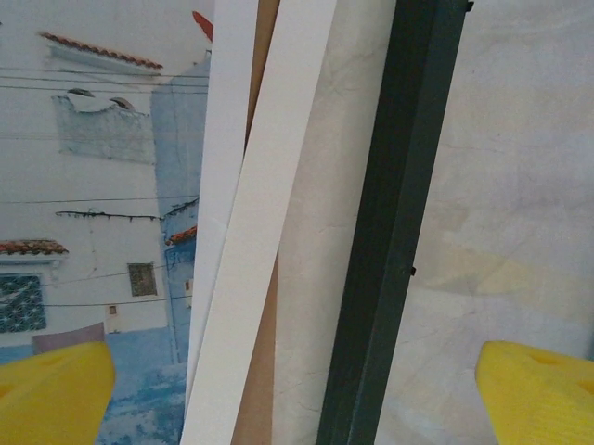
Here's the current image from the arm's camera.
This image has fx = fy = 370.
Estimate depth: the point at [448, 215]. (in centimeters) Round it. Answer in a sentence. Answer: The depth is 22 cm.
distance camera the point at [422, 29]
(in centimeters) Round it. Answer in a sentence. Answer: It's roughly 15 cm from the lens.
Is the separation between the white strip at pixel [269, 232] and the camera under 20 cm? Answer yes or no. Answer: Yes.
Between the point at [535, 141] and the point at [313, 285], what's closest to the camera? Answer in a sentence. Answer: The point at [313, 285] is in front.
